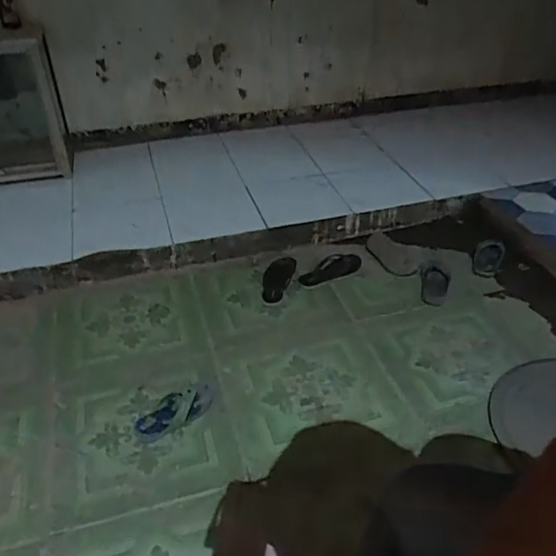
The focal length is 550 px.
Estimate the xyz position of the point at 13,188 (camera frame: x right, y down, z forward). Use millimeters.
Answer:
(-929, -315, 1938)

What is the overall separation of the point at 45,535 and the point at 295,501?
475 mm

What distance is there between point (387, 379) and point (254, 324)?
0.38 meters

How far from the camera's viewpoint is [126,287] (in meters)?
1.63

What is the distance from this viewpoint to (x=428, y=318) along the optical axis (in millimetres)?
1467

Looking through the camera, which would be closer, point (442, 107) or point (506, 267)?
point (506, 267)

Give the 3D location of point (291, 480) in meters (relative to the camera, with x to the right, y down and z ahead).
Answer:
(0.026, 0.407, 1.110)

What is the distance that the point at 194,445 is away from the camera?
1182 millimetres

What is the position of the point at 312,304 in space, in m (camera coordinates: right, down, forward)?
(0.097, 0.075, 1.551)

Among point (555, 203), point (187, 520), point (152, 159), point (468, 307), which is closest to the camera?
point (187, 520)

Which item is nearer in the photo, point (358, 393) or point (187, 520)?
point (187, 520)

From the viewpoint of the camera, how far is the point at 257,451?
3.885 feet

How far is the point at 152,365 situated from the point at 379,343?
574 millimetres

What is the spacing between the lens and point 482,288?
157.4 centimetres

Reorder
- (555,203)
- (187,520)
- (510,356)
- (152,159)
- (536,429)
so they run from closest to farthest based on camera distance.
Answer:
(187,520) → (536,429) → (510,356) → (555,203) → (152,159)

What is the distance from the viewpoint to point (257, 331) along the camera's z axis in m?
1.46

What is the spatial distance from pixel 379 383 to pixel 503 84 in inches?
55.71

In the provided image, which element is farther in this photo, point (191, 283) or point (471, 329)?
point (191, 283)

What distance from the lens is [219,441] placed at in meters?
1.19

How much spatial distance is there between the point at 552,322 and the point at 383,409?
1.789 feet

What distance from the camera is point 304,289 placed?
1.61 metres

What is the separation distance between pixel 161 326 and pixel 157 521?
57.8 cm

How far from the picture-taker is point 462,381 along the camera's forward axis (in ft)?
4.31
